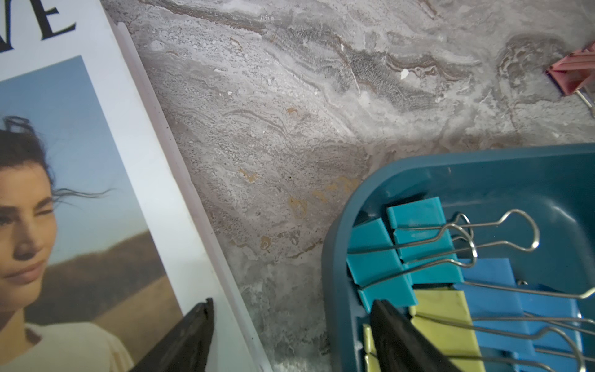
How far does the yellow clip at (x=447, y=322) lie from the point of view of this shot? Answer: 4.8 inches
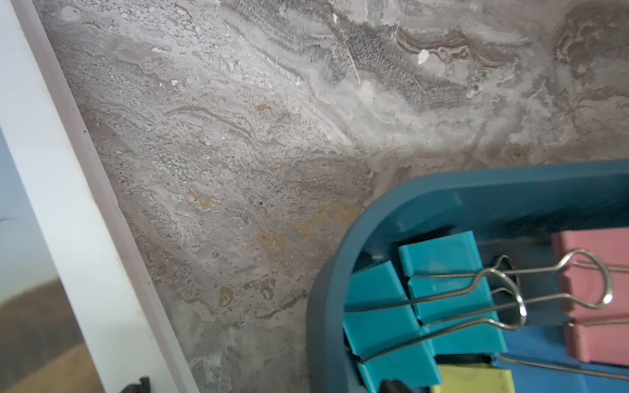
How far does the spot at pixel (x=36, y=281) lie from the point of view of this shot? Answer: 3.2 inches
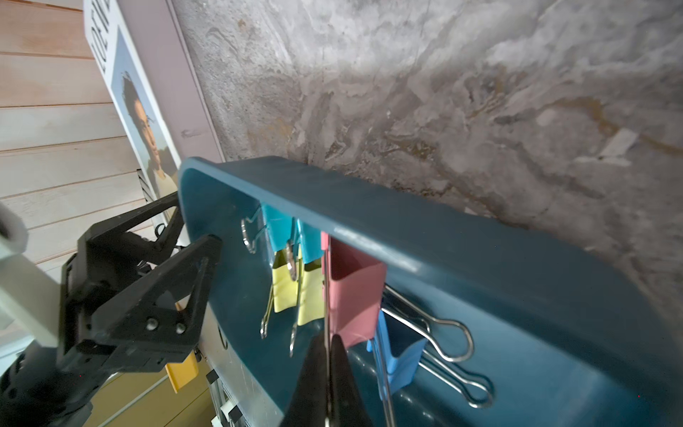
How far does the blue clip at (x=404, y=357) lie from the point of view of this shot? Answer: 5.3 inches
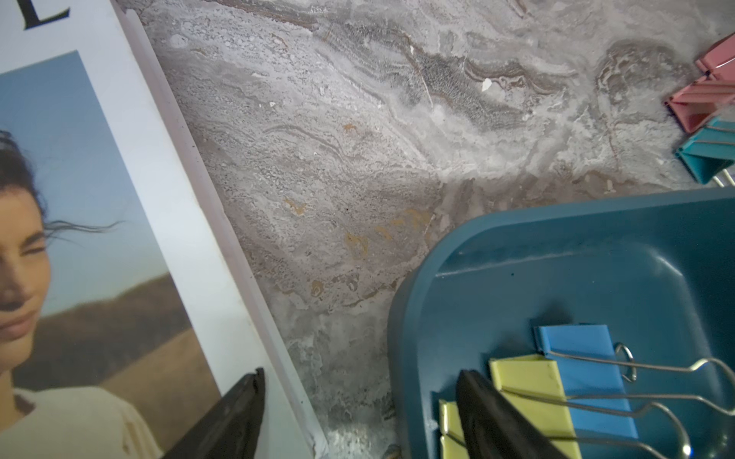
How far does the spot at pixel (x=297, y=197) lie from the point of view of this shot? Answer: 6.0 inches
